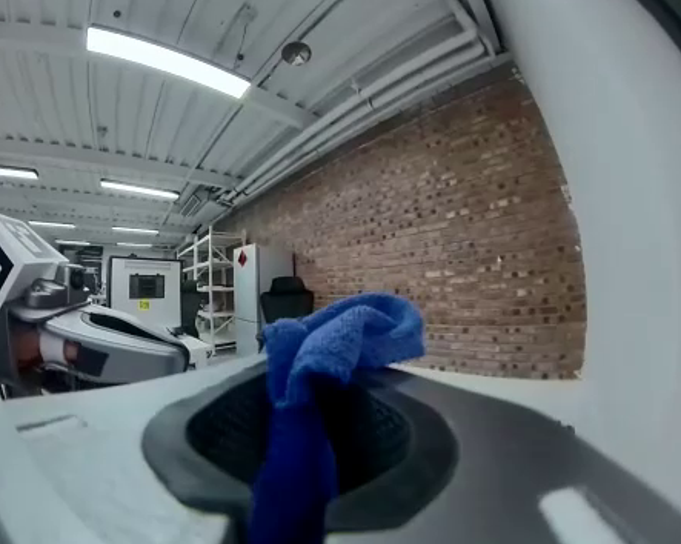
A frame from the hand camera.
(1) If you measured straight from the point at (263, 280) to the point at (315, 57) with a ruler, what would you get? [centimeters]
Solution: 219.8 cm.
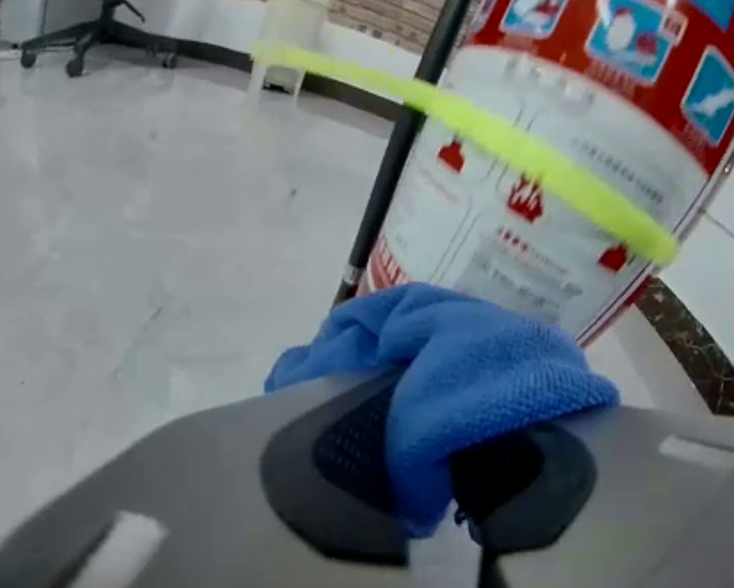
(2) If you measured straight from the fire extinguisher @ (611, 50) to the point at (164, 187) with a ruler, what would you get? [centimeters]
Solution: 43.0 cm.
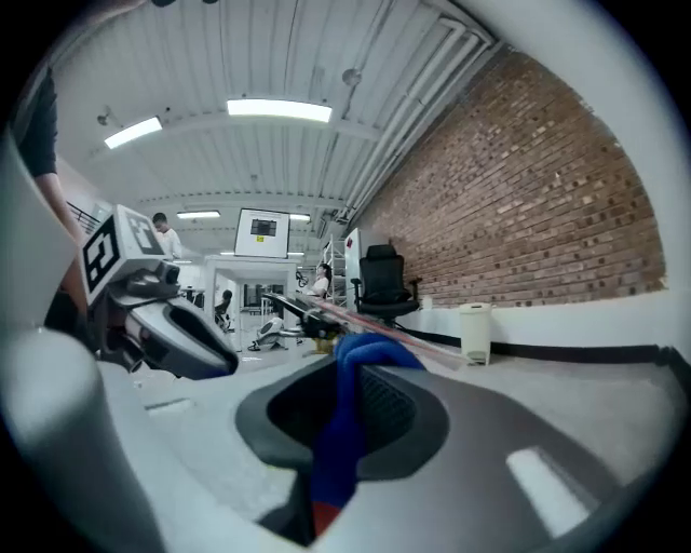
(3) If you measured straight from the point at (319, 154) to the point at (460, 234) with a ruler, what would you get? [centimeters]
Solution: 249.4 cm.
